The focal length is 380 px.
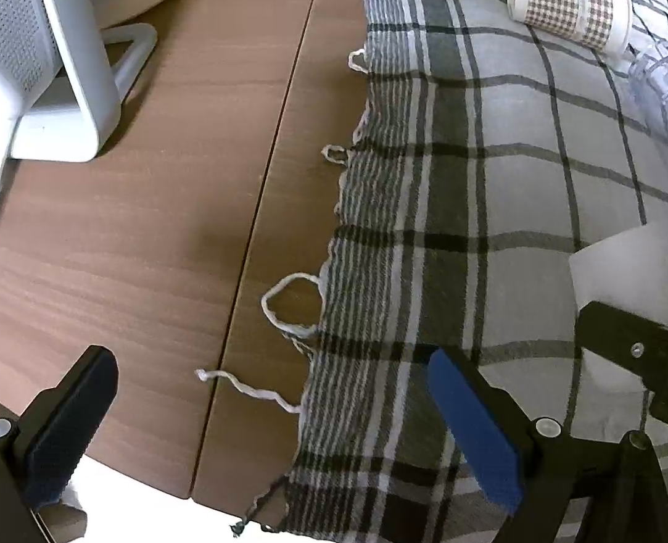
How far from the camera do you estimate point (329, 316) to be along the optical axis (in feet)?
0.566

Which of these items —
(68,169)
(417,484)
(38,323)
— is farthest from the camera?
(68,169)

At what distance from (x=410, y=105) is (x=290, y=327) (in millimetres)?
138

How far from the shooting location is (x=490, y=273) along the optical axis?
0.173 m

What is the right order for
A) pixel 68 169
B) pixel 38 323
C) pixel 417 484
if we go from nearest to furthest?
pixel 417 484
pixel 38 323
pixel 68 169

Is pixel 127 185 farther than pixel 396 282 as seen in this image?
Yes

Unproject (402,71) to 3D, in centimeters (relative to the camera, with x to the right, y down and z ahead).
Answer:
(4.6, -11.9, 20.6)

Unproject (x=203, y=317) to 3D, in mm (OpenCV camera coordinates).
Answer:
(-64, 24, 180)

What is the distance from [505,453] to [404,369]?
0.310ft

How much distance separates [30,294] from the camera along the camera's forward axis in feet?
0.613

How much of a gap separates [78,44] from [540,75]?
0.935 ft

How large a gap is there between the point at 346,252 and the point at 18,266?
0.220 metres

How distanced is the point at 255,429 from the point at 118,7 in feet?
1.139

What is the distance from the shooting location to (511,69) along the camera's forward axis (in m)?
0.204

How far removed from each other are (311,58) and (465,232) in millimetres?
150

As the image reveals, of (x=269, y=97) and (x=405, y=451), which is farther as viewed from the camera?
(x=269, y=97)

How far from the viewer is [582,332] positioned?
132 millimetres

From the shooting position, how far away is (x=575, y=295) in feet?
0.546

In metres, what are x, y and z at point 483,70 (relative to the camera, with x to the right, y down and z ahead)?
(0.101, -0.124, 0.205)

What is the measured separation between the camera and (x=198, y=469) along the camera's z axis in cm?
15.9

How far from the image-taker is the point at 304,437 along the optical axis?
161 millimetres

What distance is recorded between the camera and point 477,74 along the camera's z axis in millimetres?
204

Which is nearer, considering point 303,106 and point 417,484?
point 417,484
